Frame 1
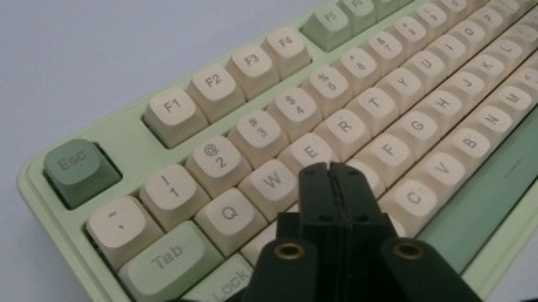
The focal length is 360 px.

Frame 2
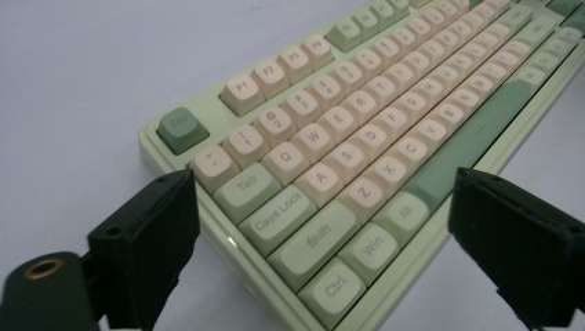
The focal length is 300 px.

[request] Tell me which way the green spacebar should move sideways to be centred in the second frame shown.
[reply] left
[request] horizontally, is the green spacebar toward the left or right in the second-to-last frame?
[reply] right
